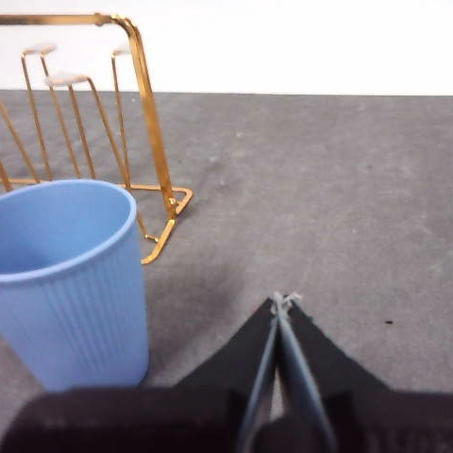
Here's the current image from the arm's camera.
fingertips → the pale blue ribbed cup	10.0 centimetres
